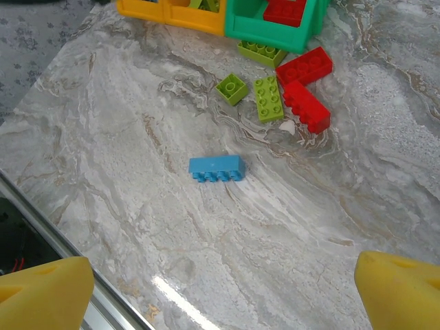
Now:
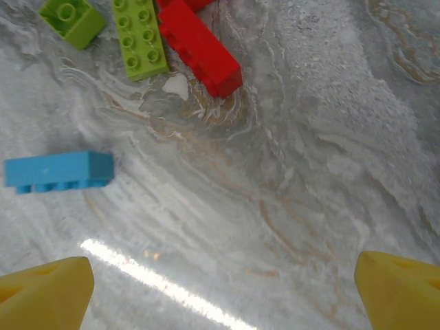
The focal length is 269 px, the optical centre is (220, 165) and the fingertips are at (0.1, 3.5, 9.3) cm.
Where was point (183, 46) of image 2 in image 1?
[297, 103]
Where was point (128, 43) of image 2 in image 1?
[261, 102]
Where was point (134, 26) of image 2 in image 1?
[266, 94]
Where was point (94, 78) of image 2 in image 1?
[237, 121]
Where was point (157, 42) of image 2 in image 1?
[279, 102]
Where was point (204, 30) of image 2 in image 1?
[310, 95]
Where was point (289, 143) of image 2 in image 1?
[359, 161]
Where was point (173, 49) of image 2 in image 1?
[288, 106]
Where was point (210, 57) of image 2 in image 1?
[313, 109]
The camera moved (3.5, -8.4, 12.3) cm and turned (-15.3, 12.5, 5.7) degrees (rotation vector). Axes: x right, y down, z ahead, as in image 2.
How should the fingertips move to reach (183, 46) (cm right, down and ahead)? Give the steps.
Same point in image 1: (297, 103)
Lens distortion: small
Without the rotation = (297, 103) rotated by (15.3, -12.5, -5.7) degrees = (230, 19)
Shift in x = 230 − 183 = 47 px
Pixels from centre = 230 − 220 = 10 px
Depth = (focal length × move right − pixels from centre × move ahead) / shift = (269 × 3.5 − 10 × 12.3) / 47 = (941.5 − 123) / 47 = 818.5 / 47 = 17.4 cm
Right of the camera = (x − centre x) × depth / focal length = (183 − 220) × 17.4 / 269 = -2.4 cm
Down from the camera = (y − centre y) × depth / focal length = (46 − 165) × 17.4 / 269 = -7.7 cm
From the fingertips = (right, down, depth) − fingertips = (-2.4, -7.7, 17.4) − (0.1, 3.5, 9.3) = (-2.5, -11.2, 8.1) cm
Is that point where the fingertips would close? no
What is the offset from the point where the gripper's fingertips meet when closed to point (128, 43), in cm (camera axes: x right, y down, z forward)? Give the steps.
Same point in image 1: (261, 102)
Lens distortion: small
Without the rotation = (261, 102) rotated by (15.3, -12.5, -5.7) degrees = (192, 18)
Shift in x = 192 − 128 = 64 px
Pixels from centre = 192 − 220 = -28 px
Depth = (focal length × move right − pixels from centre × move ahead) / shift = (269 × 3.5 − (-28) × 12.3) / 64 = (941.5 − (-344.4)) / 64 = 1285.9 / 64 = 20.1 cm
Right of the camera = (x − centre x) × depth / focal length = (128 − 220) × 20.1 / 269 = -6.9 cm
Down from the camera = (y − centre y) × depth / focal length = (43 − 165) × 20.1 / 269 = -9.1 cm
From the fingertips = (right, down, depth) − fingertips = (-6.9, -9.1, 20.1) − (0.1, 3.5, 9.3) = (-7.0, -12.6, 10.8) cm
Is that point where the fingertips would close? no
